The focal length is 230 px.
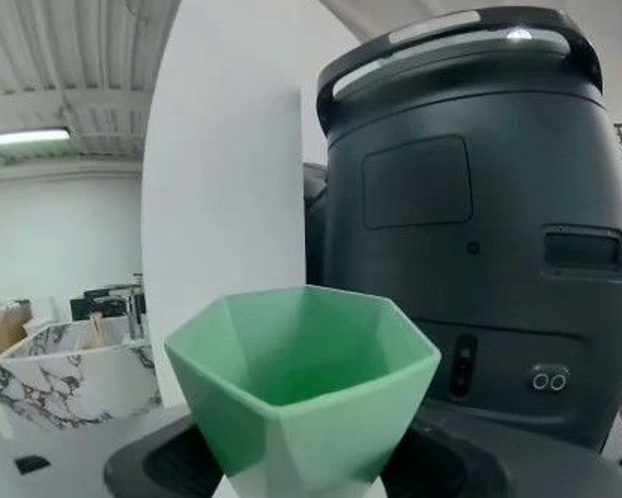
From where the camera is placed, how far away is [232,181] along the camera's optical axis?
30.4cm

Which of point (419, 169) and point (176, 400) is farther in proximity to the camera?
point (419, 169)

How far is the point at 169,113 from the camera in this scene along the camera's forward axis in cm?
25.2

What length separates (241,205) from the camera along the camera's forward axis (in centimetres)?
31.1

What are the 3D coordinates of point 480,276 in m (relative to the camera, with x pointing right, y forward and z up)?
(0.208, 0.243, -0.027)

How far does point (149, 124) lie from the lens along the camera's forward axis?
0.236 metres

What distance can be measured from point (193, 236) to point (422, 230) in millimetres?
299

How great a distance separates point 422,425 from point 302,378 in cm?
5.5

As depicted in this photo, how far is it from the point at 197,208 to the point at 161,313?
5.43 inches

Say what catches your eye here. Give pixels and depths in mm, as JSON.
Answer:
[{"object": "dark grey bin", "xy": [487, 202], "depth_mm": 244}, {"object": "cup", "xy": [307, 373], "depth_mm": 92}]

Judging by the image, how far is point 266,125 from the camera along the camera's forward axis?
1.130 ft

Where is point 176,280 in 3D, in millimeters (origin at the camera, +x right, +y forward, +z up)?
(-164, 250, -34)

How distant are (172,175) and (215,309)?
0.252 metres

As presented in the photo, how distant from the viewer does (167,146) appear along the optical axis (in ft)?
0.822

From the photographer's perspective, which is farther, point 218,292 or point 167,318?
point 218,292

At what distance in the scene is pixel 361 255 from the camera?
356 millimetres

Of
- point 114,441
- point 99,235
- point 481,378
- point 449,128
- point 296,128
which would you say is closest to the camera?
point 114,441

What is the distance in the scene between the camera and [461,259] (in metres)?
0.258
